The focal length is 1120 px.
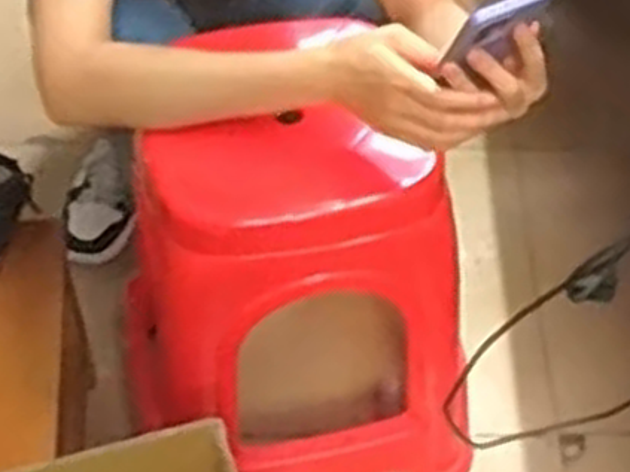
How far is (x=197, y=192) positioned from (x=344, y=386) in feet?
1.743

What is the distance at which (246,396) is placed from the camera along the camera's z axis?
58.63 inches

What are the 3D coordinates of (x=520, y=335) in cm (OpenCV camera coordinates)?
(28.1, 13.6, 150.6)

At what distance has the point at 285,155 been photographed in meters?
1.048

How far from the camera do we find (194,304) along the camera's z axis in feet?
3.475

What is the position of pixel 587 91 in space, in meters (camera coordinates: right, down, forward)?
(0.445, -0.236, 1.792)

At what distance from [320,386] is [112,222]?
1.203ft

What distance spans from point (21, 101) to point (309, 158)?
820mm

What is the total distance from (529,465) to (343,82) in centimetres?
61.9

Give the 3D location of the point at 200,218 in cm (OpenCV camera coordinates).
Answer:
(-10.5, -1.6, 104.5)

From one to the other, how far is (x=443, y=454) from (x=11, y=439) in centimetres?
50.2

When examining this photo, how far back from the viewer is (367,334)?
1482 mm

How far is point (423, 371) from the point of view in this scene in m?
1.158

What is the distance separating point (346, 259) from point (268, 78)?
0.184 m

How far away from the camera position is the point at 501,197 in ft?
5.557

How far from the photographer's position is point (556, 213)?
64.88 inches

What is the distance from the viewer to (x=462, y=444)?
1331mm

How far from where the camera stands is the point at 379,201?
1.038m
